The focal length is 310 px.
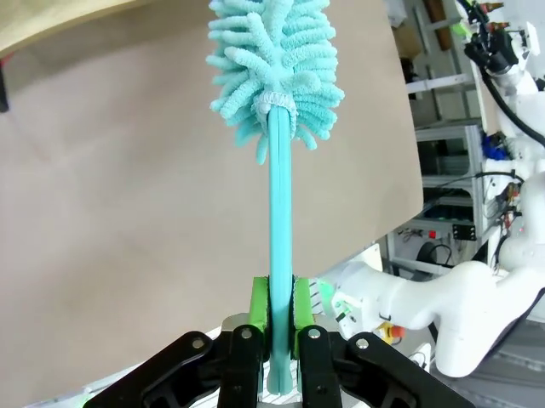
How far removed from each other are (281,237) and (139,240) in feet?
1.061

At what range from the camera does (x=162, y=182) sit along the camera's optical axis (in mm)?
402

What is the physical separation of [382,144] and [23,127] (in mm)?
664

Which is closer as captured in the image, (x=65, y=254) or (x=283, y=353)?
(x=283, y=353)

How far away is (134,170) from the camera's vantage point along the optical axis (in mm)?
379

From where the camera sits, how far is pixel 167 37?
380mm

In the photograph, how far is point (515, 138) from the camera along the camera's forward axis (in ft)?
1.778

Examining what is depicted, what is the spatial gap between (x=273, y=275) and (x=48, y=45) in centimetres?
42.3

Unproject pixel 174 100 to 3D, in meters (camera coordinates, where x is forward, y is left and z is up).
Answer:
(0.399, 0.143, 0.152)

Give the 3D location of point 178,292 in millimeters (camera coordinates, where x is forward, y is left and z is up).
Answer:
(426, 144, -122)

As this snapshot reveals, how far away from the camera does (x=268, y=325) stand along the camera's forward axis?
121mm

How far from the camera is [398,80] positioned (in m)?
0.674

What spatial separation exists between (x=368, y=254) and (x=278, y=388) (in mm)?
781

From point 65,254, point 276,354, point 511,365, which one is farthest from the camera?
point 511,365

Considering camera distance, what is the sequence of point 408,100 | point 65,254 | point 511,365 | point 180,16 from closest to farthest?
point 65,254 → point 180,16 → point 408,100 → point 511,365

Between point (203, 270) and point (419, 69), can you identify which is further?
point (419, 69)

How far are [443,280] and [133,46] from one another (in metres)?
0.705

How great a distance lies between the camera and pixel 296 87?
129 mm

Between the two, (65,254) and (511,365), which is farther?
(511,365)

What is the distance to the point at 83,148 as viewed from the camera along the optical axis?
338 mm

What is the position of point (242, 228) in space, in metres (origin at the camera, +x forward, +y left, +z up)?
(0.476, 0.054, -0.030)

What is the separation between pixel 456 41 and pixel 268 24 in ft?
12.018

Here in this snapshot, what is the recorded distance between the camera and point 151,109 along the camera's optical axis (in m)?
0.383
